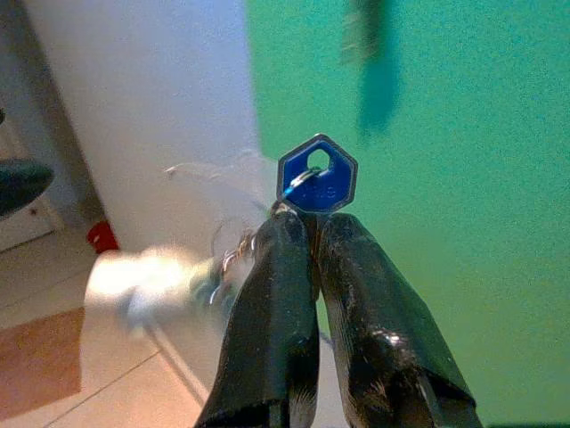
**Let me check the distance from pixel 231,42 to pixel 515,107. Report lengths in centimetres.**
Around 18.2 centimetres.

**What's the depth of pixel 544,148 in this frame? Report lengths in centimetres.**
Looks like 11.5 centimetres.

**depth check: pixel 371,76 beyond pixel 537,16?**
Yes.

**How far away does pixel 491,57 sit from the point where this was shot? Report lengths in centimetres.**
I'd say 11.9 centimetres.

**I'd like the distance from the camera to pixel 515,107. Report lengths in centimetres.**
Depth: 11.8 centimetres.

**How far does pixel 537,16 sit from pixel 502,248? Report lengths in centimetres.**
About 7.8 centimetres.

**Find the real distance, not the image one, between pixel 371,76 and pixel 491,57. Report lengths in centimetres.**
Best guess: 4.8 centimetres.

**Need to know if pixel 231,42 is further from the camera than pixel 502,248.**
Yes.

